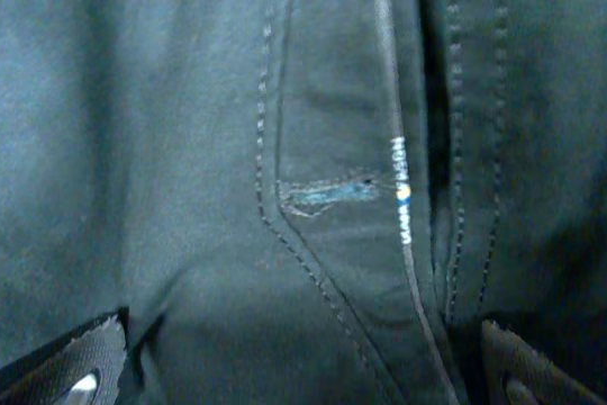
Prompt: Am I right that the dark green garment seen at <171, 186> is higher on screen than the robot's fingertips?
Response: yes

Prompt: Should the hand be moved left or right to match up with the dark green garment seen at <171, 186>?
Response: left

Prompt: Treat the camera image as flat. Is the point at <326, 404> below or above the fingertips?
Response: below

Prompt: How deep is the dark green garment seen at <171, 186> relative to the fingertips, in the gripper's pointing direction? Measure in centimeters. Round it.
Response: 2 centimeters

